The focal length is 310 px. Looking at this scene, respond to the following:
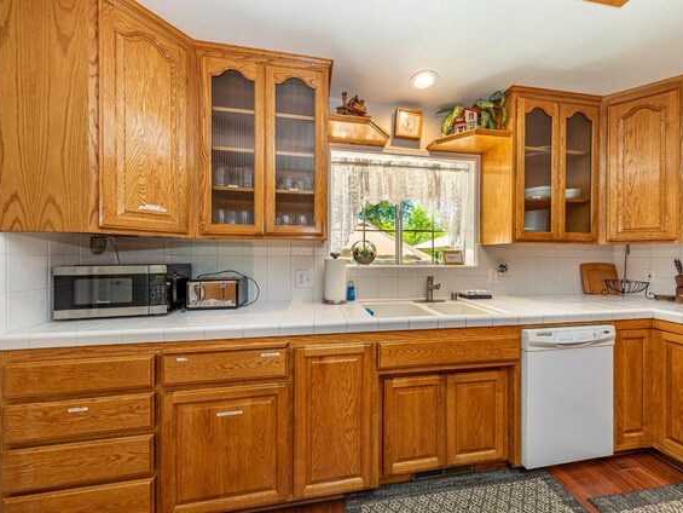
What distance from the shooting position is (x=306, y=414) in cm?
146

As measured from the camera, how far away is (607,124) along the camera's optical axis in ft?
6.81

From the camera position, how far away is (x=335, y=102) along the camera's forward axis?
214 centimetres

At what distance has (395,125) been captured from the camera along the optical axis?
216 cm

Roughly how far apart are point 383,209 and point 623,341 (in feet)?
5.57

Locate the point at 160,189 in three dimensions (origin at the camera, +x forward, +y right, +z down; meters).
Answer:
(1.49, -0.86, -0.32)

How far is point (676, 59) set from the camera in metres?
1.69

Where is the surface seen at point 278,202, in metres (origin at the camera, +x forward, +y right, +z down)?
(1.76, -0.35, -0.31)

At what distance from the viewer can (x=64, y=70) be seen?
128cm

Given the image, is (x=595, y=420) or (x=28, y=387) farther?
(x=595, y=420)

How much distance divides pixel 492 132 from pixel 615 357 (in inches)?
61.0

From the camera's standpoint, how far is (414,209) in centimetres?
239

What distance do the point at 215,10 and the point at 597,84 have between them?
7.58 feet

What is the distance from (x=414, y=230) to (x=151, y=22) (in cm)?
194

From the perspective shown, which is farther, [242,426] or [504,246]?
[504,246]

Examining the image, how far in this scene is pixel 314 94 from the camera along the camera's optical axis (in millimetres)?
1741

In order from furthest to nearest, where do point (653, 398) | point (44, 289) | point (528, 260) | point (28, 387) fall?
point (528, 260), point (653, 398), point (44, 289), point (28, 387)

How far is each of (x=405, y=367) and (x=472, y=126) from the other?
160 cm

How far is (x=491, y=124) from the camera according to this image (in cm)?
204

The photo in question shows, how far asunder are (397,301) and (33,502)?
1.96 meters

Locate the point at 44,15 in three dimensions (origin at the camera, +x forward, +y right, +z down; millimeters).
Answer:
(1265, -1188, -966)

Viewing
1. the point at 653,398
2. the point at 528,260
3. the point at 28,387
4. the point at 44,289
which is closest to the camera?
the point at 28,387

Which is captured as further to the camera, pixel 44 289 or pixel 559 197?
pixel 559 197
